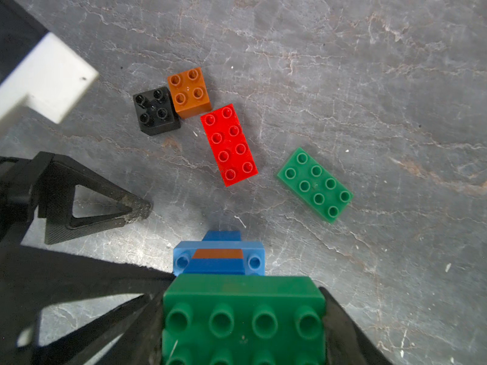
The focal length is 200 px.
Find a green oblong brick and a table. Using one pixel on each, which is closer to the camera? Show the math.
Green oblong brick: at (241, 289), depth: about 8.4 cm
Table: at (399, 95), depth: about 20.4 cm
Comparison: 8.4 < 20.4
Closer to the camera: green oblong brick
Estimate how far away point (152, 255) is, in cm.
19.8
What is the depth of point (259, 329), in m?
0.078
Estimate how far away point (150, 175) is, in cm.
20.0
